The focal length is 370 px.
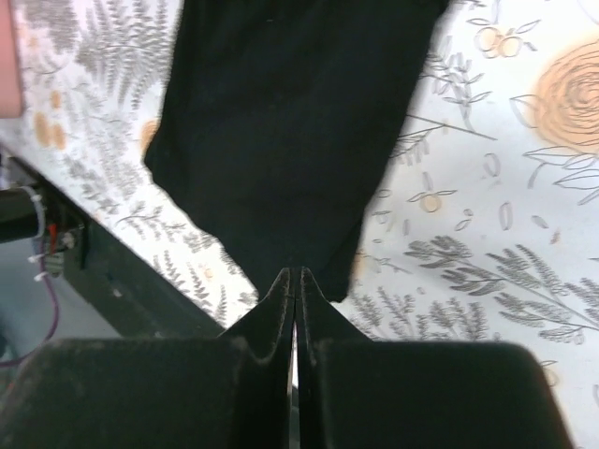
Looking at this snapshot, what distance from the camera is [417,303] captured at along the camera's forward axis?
0.203 m

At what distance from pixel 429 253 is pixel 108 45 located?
1.034 feet

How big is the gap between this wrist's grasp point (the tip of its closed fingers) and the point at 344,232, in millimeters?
68

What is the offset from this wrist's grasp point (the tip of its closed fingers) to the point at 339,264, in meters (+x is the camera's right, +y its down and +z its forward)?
(0.025, 0.002, 0.070)

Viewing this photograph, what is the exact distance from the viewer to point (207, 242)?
0.968 ft

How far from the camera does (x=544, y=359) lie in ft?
0.566

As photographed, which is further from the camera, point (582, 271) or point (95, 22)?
point (95, 22)

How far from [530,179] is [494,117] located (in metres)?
0.032

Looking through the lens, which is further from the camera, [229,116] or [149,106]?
[149,106]

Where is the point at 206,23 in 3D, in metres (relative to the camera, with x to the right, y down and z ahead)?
(-0.061, -0.133, 0.237)

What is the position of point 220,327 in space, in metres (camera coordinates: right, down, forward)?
(-0.067, 0.083, 0.309)

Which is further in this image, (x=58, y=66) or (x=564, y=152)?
(x=58, y=66)

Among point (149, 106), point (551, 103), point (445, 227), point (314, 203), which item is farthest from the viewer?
point (149, 106)

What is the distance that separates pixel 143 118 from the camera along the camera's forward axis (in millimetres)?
308

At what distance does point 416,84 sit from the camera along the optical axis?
0.179 meters

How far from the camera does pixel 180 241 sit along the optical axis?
31.5 centimetres

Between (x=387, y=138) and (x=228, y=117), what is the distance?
0.362 ft

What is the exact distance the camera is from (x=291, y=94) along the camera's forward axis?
211 millimetres

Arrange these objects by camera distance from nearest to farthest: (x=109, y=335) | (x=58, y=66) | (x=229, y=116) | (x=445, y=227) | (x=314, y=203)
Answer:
(x=445, y=227) → (x=314, y=203) → (x=229, y=116) → (x=58, y=66) → (x=109, y=335)

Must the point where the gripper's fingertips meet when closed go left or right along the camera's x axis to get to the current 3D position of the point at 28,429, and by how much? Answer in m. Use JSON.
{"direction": "left", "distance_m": 0.021}

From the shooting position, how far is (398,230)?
20.1cm

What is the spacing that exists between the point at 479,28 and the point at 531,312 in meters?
0.132

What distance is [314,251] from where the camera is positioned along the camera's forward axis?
22.4 cm

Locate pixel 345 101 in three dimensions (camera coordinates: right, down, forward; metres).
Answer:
(0.024, -0.067, 0.193)

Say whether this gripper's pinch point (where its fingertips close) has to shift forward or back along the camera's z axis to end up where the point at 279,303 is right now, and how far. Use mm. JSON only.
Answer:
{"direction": "back", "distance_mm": 47}

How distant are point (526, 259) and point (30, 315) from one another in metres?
0.702

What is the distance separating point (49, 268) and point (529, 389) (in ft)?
1.912
